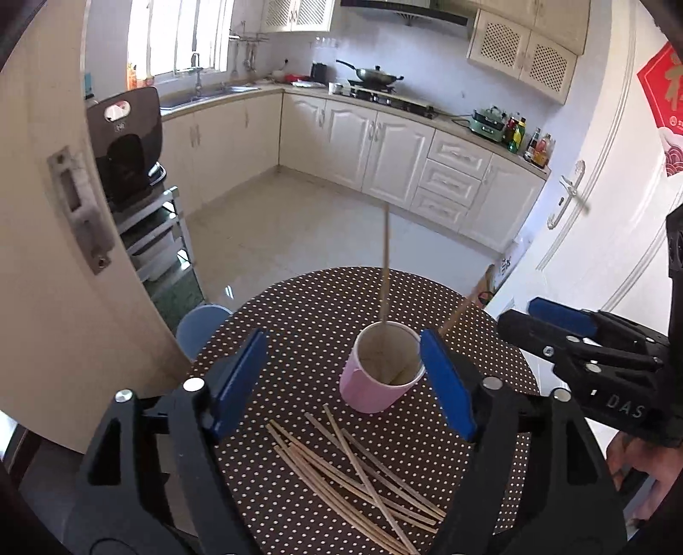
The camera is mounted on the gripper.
<question>Depth of the round brown dotted table at (298, 324) from the viewer? [centimetres] Round it. Don't use digits.</question>
<answer>thirty-seven centimetres</answer>
<question>How far back from the lens is the blue stool at (200, 324)? [centimetres] Round it. Don't use digits.</question>
<answer>eighty-four centimetres</answer>
<question>Find the depth of the point at (162, 323). [centimetres] Round it. Don't use digits.</question>
<answer>thirty-two centimetres</answer>
<question>I'd like to know which is nearer the camera: the point at (133, 231) or the pink cup at (376, 384).</question>
<answer>the pink cup at (376, 384)</answer>
<question>What depth does the camera see the point at (203, 120) at? [centimetres] Round it. Don't use digits.</question>
<answer>one hundred twenty-one centimetres</answer>
